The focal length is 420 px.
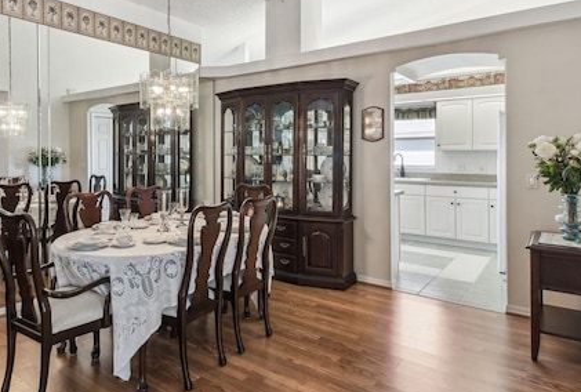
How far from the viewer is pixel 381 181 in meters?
4.38

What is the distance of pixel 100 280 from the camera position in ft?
7.28

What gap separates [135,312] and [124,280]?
0.19 m

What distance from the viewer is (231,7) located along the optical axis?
4.72 meters

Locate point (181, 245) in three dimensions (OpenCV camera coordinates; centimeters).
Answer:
(-67, 30, 253)

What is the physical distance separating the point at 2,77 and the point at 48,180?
3.16 ft

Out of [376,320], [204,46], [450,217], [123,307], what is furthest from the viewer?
[450,217]

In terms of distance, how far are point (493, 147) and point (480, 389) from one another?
473 centimetres

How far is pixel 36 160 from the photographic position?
11.4ft

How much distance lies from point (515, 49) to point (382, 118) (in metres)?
1.19

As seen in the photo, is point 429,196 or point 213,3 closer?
point 213,3

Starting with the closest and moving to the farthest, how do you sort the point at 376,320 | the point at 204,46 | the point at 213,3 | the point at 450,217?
the point at 376,320 < the point at 213,3 < the point at 204,46 < the point at 450,217

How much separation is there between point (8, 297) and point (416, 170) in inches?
256

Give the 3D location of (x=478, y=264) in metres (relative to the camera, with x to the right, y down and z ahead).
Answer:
(2.18, 0.79, 5.45)

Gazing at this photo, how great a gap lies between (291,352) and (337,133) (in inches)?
86.3

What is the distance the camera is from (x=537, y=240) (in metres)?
3.07

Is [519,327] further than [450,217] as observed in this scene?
No

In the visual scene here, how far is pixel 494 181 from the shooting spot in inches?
262

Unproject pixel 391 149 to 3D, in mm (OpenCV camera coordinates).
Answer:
(962, -466, 4304)

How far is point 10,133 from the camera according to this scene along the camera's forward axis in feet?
10.7

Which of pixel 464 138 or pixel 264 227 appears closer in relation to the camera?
pixel 264 227

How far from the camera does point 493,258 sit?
5.72 metres

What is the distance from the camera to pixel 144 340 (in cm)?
228
